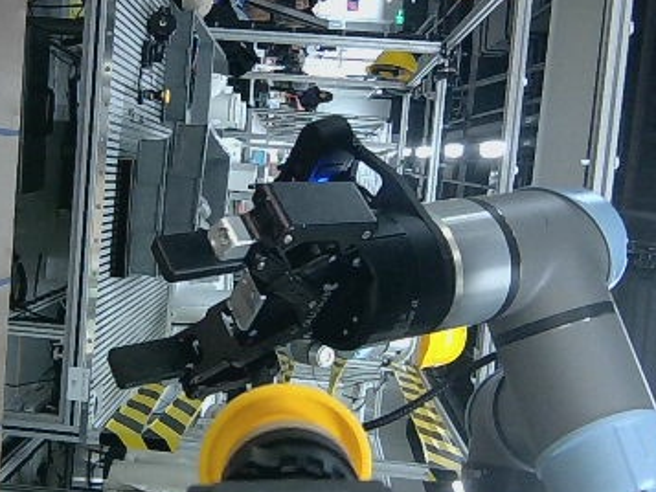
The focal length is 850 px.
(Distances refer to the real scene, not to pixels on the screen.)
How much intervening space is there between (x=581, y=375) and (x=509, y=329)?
0.153ft

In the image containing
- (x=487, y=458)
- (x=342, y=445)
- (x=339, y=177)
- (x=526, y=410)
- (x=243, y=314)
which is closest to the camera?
(x=342, y=445)

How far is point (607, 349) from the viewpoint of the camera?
0.513 m

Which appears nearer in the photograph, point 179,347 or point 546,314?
point 179,347

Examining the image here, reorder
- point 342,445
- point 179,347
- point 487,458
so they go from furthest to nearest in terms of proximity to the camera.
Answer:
point 487,458 > point 179,347 > point 342,445

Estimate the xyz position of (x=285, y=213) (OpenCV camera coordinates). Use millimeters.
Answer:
(-18, -14, 362)

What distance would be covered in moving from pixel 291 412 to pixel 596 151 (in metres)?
1.451

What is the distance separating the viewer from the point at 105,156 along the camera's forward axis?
1977 millimetres

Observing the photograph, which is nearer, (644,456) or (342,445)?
(342,445)

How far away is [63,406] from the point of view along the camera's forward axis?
6.401 feet

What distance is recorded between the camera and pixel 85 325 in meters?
1.932

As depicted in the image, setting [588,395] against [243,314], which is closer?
[243,314]

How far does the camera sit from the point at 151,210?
2201mm

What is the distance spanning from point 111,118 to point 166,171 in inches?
10.77

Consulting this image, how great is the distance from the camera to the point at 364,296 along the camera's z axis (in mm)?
427

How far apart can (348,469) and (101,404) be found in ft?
6.644

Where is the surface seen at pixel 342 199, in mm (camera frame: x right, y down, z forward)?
(7, -22, 397)

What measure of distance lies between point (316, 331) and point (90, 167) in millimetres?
1584

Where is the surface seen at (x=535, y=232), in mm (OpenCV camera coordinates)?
(119, -8, 509)

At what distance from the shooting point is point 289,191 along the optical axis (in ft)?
1.236

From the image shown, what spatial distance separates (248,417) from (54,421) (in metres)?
1.898

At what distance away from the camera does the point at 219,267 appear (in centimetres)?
36.7

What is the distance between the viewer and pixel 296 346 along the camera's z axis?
0.459 meters
